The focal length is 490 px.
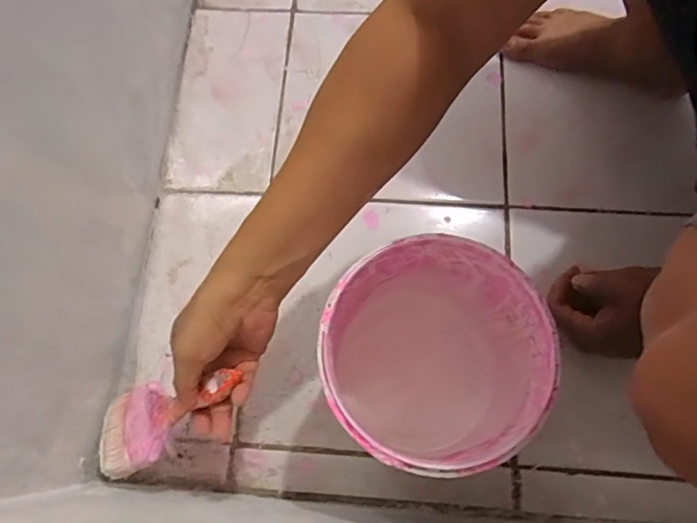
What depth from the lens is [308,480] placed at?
527mm

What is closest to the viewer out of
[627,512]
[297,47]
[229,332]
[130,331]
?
[229,332]

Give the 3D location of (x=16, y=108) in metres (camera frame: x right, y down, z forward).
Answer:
(-0.249, -0.115, 0.368)

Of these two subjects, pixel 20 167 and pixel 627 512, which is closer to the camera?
pixel 20 167

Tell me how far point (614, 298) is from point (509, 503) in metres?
0.240

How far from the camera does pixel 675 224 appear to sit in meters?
0.605

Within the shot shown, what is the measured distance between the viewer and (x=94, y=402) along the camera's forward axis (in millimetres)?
501

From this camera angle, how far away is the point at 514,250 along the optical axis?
0.608 meters

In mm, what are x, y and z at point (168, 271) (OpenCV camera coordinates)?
(-222, 12, 604)

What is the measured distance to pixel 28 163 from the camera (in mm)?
396

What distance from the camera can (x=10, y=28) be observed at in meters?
0.375

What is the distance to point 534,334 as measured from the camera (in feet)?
1.356

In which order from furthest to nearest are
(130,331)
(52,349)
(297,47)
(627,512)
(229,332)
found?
(297,47), (130,331), (627,512), (52,349), (229,332)

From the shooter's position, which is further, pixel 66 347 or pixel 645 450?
pixel 645 450

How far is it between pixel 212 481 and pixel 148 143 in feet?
1.328

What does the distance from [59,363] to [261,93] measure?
1.442ft

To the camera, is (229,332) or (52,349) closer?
(229,332)

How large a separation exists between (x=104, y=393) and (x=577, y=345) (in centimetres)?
50.2

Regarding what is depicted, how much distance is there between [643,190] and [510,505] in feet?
1.369

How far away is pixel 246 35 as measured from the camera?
72.2 centimetres

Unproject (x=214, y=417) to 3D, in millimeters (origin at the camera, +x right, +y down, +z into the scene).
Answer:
(-111, 130, 407)

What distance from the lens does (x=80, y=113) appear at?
0.465 metres

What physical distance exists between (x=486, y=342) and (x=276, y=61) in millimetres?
491
